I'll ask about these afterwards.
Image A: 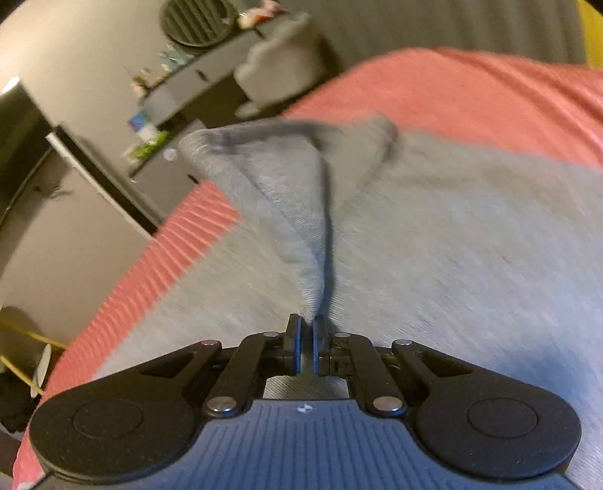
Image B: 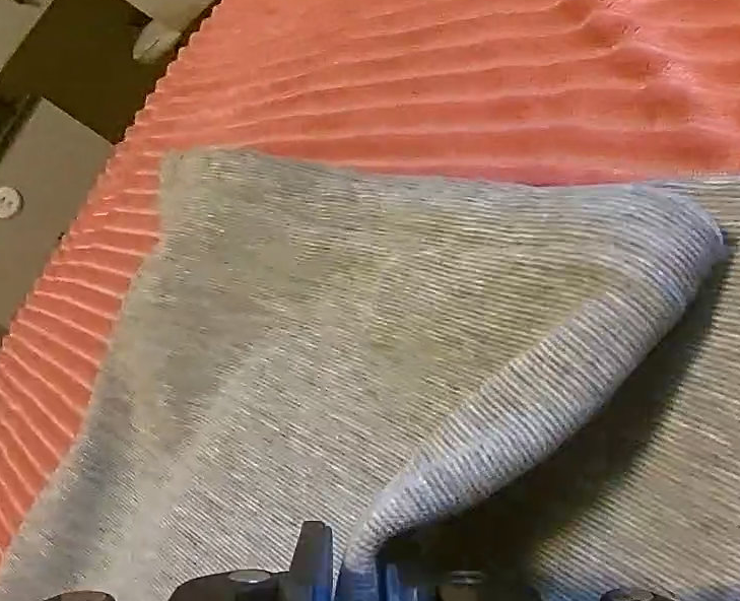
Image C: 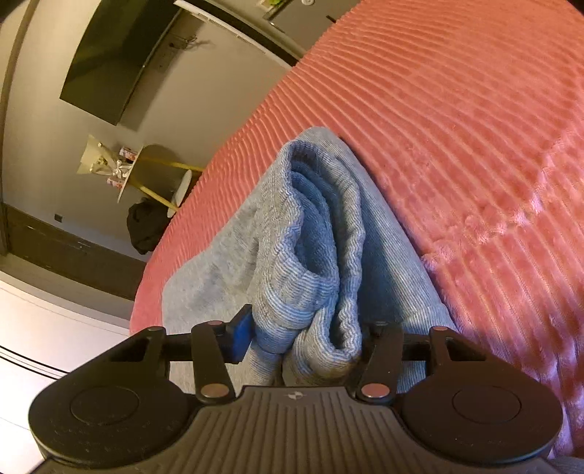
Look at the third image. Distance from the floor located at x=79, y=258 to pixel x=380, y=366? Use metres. approx. 3.229 meters
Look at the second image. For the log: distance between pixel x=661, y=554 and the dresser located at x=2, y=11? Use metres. approx. 1.326 meters
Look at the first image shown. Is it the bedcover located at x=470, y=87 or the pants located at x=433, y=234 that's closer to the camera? the pants
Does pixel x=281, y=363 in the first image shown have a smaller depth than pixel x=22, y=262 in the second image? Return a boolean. true
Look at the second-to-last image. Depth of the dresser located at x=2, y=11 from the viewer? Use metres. approx. 1.119 meters
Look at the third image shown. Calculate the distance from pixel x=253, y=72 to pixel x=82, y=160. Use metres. approx. 1.334 meters
